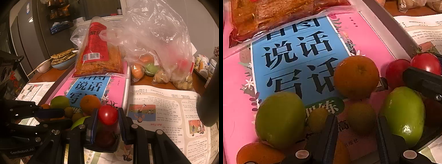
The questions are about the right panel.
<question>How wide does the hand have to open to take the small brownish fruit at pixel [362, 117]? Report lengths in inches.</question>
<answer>1.0 in.</answer>
